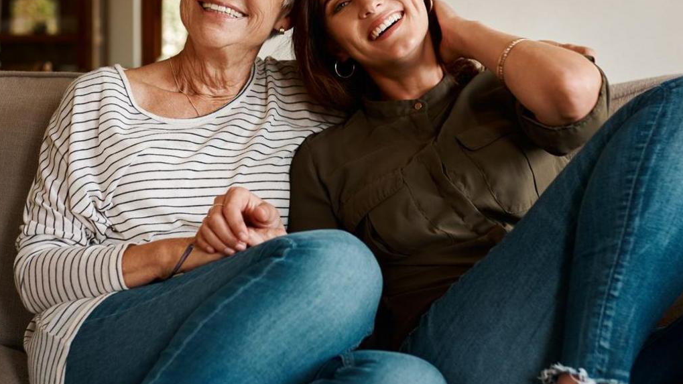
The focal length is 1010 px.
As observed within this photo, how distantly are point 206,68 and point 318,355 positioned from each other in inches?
24.6

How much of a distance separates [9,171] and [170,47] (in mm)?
4581

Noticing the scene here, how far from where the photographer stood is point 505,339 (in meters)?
1.19

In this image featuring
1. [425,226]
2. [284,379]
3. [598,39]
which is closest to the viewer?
[284,379]

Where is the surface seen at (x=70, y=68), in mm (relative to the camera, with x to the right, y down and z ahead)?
(-1518, -693, 5669)

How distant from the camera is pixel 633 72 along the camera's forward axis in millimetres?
2233

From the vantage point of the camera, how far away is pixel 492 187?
1.45 meters

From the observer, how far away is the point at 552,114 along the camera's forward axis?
4.55 feet

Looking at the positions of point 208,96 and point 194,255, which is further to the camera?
point 208,96

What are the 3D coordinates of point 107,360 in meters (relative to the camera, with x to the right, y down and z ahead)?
(-0.28, 0.20, 1.20)

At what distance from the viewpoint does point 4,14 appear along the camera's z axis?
568cm

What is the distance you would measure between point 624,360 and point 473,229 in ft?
1.24

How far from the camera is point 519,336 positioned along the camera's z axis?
118 cm

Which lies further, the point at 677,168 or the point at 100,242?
the point at 100,242

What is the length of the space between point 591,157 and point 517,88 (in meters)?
0.21

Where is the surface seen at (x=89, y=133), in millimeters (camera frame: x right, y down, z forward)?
(-369, -85, 1484)

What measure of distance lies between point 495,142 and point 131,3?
4.82m

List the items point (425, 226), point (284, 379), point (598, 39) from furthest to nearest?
point (598, 39) > point (425, 226) > point (284, 379)

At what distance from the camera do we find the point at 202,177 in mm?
1480

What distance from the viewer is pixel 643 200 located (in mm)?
1130

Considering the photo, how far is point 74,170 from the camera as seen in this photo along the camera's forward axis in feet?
4.72

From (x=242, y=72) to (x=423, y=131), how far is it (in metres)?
0.32

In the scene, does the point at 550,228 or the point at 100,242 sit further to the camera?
the point at 100,242
